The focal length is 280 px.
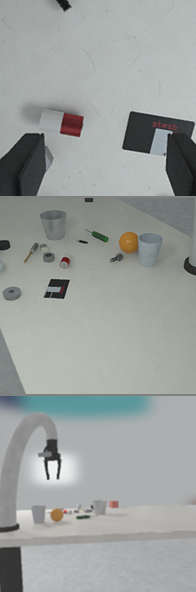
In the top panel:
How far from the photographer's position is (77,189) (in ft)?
1.285

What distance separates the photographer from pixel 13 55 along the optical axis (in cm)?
33.6

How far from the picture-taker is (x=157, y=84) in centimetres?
34.6

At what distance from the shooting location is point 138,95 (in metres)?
0.350

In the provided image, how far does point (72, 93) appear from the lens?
350mm

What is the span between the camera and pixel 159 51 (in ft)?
1.093

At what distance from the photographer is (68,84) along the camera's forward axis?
13.65 inches

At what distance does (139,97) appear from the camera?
1.152ft

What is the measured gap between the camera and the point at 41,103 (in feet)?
1.163

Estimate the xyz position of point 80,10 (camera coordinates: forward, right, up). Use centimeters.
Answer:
(32.0, -2.0, 10.0)

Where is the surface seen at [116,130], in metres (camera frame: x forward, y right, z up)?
(0.365, 0.024, -0.042)
